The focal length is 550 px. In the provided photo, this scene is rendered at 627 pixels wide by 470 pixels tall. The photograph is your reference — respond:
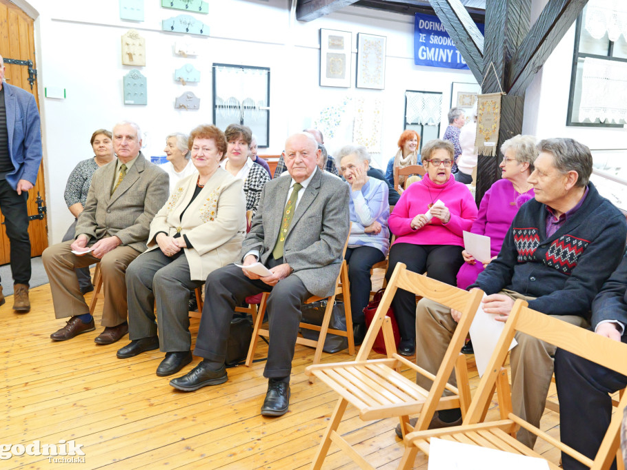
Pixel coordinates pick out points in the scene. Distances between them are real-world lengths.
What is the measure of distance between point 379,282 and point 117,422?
3.19 m

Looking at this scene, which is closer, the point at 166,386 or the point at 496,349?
the point at 496,349

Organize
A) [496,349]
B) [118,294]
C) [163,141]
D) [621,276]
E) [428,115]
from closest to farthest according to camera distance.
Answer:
1. [496,349]
2. [621,276]
3. [118,294]
4. [163,141]
5. [428,115]

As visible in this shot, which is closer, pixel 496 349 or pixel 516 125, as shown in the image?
pixel 496 349

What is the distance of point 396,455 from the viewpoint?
2386mm

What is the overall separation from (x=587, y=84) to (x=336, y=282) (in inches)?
106

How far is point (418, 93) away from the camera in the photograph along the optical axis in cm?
861

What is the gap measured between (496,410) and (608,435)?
141 cm

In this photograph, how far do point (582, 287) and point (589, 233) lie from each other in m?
0.24

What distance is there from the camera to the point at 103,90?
604cm

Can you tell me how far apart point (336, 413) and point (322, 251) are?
116cm

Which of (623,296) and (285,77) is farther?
(285,77)

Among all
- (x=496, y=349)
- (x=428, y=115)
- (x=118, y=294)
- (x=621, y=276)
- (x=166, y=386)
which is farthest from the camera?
(x=428, y=115)

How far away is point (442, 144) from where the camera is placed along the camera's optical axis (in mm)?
3615

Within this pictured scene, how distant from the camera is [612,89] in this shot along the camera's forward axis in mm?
4393

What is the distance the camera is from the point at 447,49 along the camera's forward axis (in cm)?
875

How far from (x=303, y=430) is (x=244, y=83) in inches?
210

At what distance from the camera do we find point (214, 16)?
6641 millimetres

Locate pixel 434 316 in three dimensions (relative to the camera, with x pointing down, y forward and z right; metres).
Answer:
(0.36, 2.42, 0.53)

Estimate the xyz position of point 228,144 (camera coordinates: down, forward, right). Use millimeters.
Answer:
(-738, 4442, -691)

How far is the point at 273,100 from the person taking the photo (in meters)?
7.33

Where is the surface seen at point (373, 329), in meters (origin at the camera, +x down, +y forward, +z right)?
(0.39, 2.24, 0.25)

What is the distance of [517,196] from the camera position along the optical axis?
11.1 ft
